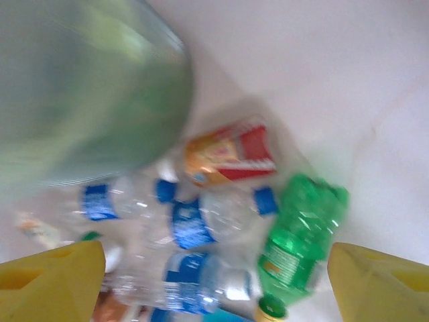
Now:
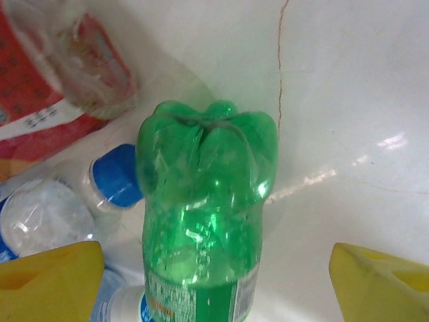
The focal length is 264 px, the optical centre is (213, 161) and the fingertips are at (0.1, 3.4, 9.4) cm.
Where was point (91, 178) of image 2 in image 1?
[252, 198]
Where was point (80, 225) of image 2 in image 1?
[243, 217]
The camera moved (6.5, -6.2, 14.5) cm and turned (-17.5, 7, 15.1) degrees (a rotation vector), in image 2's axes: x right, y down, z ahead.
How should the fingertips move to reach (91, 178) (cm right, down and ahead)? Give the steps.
Same point in image 1: (252, 198)
Lens distortion: small
With the camera's turn undone = (252, 198) rotated by (17.5, -7, -15.1) degrees = (217, 110)
Shift in x = 217 - 91 = 126 px
Pixels from centre = 217 - 213 = 4 px
Depth = (focal length · move right - pixels from centre · move ahead) / shift = (264 · 6.5 - 4 · 14.5) / 126 = (1716 - 58) / 126 = 1658 / 126 = 13.2 cm
Right of the camera = (x - centre x) · depth / focal length = (91 - 213) · 13.2 / 264 = -6.1 cm
Down from the camera = (y - centre y) · depth / focal length = (178 - 161) · 13.2 / 264 = 0.8 cm
Offset = (right, down, depth) - fingertips = (-6.1, 0.8, 13.2) - (0.1, 3.4, 9.4) = (-6.2, -2.6, 3.8) cm
Between the fingers? no
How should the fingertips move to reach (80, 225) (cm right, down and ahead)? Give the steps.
Same point in image 1: (243, 217)
Lens distortion: small
With the camera's turn undone = (243, 217) rotated by (17.5, -7, -15.1) degrees = (213, 131)
Shift in x = 213 - 80 = 133 px
Pixels from centre = 213 - 213 = 0 px
Depth = (focal length · move right - pixels from centre · move ahead) / shift = (264 · 6.5 - 0 · 14.5) / 133 = (1716 - 0) / 133 = 1716 / 133 = 12.9 cm
Right of the camera = (x - centre x) · depth / focal length = (80 - 213) · 12.9 / 264 = -6.5 cm
Down from the camera = (y - centre y) · depth / focal length = (225 - 161) · 12.9 / 264 = 3.1 cm
Offset = (right, down, depth) - fingertips = (-6.5, 3.1, 12.9) - (0.1, 3.4, 9.4) = (-6.6, -0.3, 3.5) cm
Between the fingers? no
